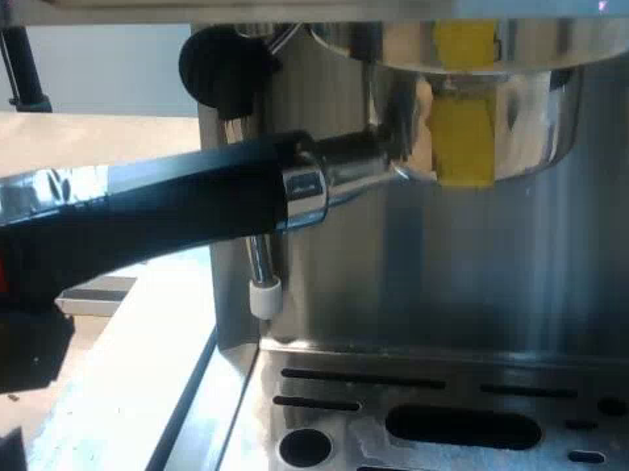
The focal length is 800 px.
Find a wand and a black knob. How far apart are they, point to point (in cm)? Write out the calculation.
Wand: pixel (261, 284), depth ≈ 31.4 cm
Black knob: pixel (219, 69), depth ≈ 26.4 cm
Offset in the image plane ≈ 7.1 cm
Depth offset = 31.4 − 26.4 = 5.0 cm
Straight-line distance = √(offset in the image plane² + depth offset²) = √(7.1² + 5.0²) = 8.7 cm
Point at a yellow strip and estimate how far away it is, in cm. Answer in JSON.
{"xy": [465, 128], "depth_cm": 20.1}
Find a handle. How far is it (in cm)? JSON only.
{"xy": [159, 205], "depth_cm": 19.8}
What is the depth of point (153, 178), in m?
0.201
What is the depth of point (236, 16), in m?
0.153
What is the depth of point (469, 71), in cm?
17.4
